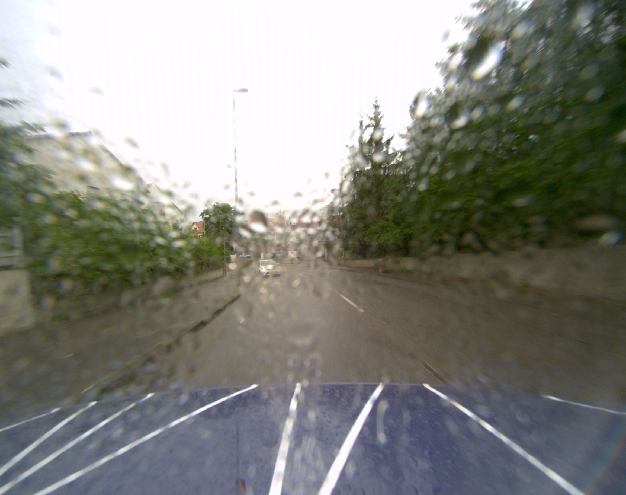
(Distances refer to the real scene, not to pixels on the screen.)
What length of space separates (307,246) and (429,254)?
124 feet

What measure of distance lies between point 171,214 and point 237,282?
26.6 meters

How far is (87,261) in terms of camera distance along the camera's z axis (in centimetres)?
656

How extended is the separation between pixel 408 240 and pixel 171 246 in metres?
12.0

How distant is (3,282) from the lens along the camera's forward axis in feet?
14.2

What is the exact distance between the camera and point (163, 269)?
9642 mm

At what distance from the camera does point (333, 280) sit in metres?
15.5

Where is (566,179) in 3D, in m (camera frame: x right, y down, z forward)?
(5.39, -1.43, 5.69)

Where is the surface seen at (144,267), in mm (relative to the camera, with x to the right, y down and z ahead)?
(-5850, 679, 8185)

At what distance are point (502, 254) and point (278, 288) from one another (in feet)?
32.6

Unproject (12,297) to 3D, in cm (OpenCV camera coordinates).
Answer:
(-588, 98, 444)

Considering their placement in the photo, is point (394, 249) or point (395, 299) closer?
point (395, 299)

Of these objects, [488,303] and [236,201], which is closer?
[488,303]

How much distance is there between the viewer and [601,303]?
650cm

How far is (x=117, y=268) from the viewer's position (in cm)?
730

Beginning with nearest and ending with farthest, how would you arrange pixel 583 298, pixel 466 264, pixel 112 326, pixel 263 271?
1. pixel 112 326
2. pixel 583 298
3. pixel 466 264
4. pixel 263 271

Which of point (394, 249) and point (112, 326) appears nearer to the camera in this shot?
point (112, 326)

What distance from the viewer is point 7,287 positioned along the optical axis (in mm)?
4385

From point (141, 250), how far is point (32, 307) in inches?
124

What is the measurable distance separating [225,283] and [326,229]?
37362mm

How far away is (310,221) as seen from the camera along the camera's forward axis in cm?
5875

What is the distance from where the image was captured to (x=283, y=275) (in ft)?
71.4

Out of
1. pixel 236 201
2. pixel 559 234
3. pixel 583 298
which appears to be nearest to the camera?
pixel 583 298
